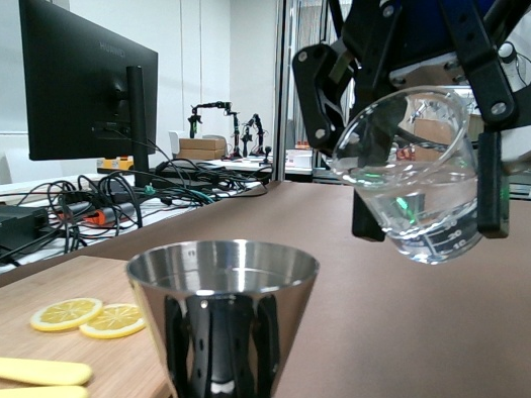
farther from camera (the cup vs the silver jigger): cup
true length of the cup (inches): 3.6
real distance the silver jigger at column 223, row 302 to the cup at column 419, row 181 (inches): 5.8
